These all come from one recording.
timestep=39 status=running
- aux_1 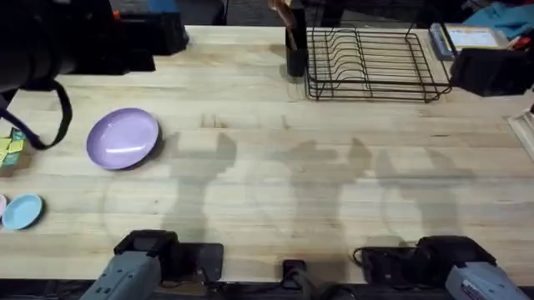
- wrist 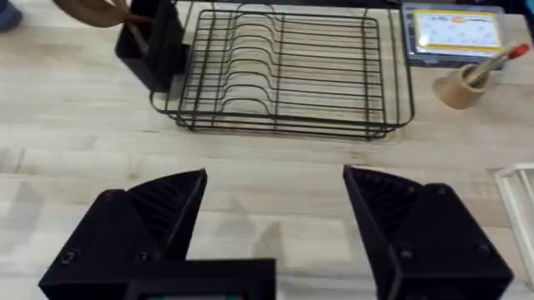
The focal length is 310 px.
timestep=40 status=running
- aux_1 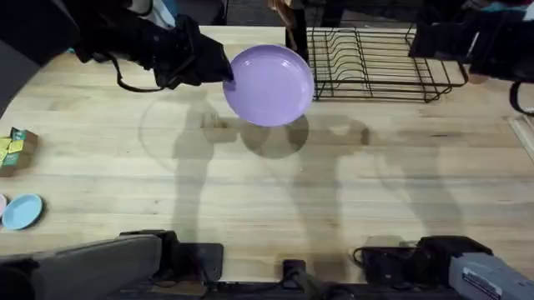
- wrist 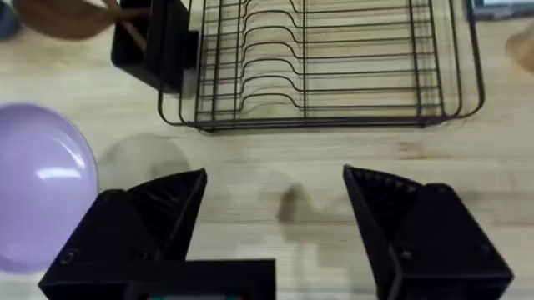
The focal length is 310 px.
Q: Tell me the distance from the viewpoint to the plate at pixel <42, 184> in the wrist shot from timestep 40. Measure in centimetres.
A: 35.0
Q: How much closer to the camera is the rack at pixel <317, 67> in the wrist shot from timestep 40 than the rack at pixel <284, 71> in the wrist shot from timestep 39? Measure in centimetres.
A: 10.9
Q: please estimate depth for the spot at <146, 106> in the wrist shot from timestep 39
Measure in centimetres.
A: 56.9
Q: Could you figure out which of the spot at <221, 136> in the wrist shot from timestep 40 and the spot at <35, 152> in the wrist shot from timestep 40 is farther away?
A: spot at <221, 136> in the wrist shot from timestep 40
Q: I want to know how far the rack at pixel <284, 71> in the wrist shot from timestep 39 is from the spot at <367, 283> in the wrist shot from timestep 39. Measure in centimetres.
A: 39.8
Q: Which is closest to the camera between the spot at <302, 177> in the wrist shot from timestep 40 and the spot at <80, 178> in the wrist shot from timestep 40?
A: spot at <80, 178> in the wrist shot from timestep 40
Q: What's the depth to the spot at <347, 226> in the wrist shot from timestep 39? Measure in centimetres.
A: 48.4
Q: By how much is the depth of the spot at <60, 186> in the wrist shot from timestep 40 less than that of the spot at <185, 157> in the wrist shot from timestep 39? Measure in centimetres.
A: 18.1
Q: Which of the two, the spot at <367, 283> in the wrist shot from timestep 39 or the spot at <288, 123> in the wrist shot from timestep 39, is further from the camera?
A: spot at <288, 123> in the wrist shot from timestep 39
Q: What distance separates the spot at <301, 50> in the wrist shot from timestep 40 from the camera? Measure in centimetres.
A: 50.2
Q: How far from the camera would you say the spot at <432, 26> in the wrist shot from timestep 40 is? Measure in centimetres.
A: 47.4
